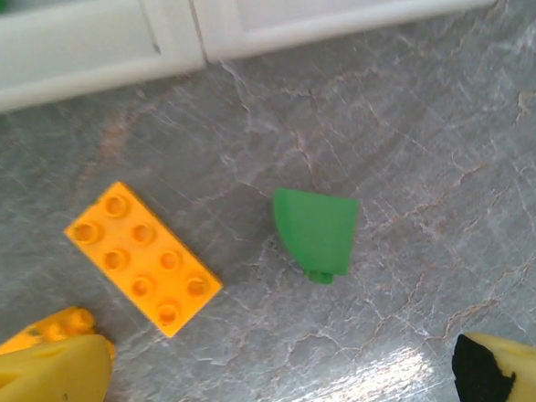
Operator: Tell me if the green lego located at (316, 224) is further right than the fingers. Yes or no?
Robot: yes
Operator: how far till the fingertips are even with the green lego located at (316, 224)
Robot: about 2.0 inches
